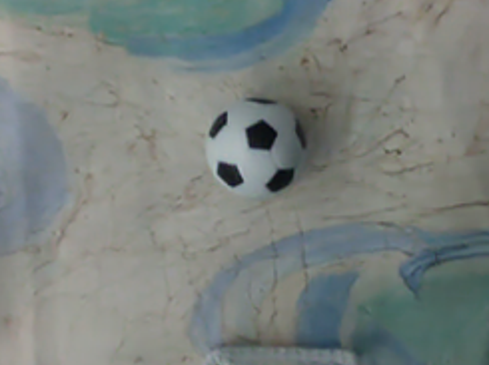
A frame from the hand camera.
Quick one: is the soccer ball under 6 cm wide?
Yes
